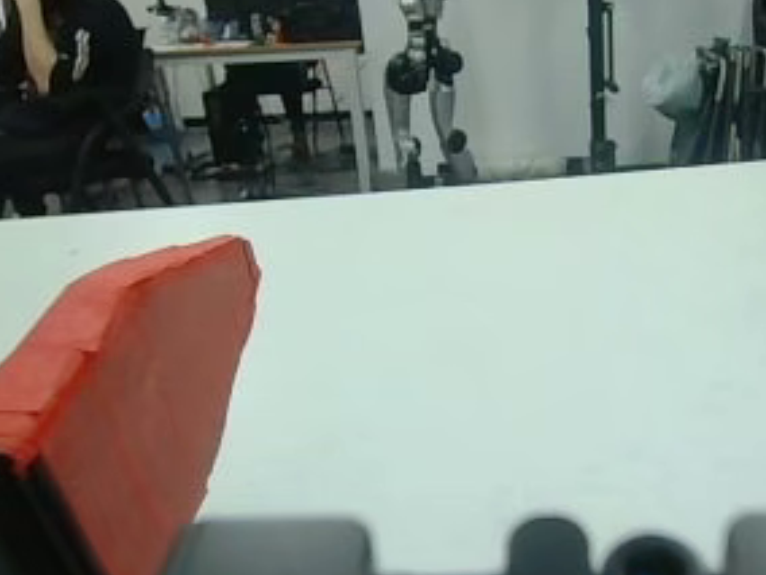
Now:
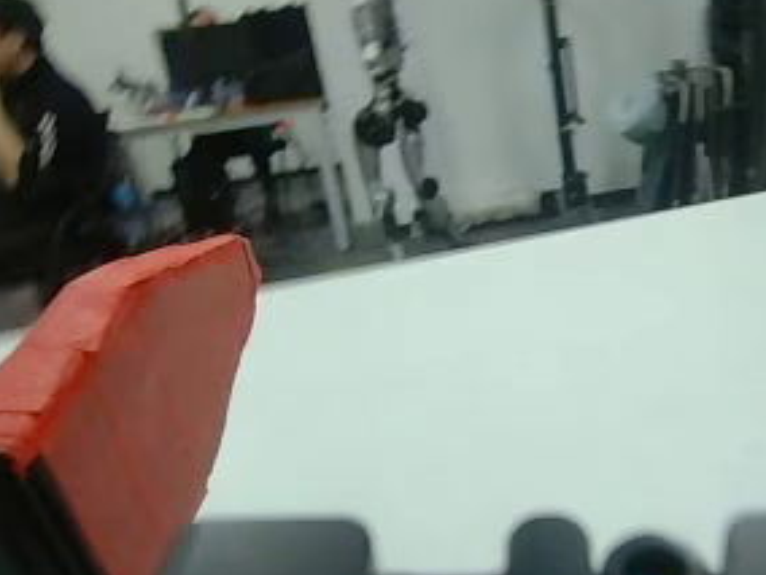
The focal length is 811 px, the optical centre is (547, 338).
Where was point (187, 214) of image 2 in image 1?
[215, 146]
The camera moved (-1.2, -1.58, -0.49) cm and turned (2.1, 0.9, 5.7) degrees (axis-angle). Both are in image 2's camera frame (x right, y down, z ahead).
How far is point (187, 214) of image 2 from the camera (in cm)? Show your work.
In image 1: (215, 146)
Lens distortion: small
Without the rotation = (215, 146) rotated by (-2.1, -0.9, -5.7) degrees = (187, 210)
Parallax in y = 210 - 214 = -4 px, too small to triangulate
Estimated depth: about 374.7 cm
